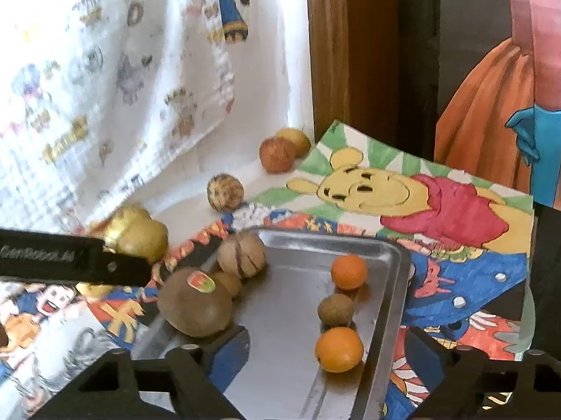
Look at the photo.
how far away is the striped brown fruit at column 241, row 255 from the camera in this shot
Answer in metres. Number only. 0.301
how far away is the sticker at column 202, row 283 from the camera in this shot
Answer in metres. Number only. 0.246
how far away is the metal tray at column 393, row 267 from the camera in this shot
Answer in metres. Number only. 0.307
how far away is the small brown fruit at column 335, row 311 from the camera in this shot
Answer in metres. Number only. 0.254
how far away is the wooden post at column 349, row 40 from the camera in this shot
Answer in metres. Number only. 0.467
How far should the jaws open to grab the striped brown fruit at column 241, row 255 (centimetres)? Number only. 4.9
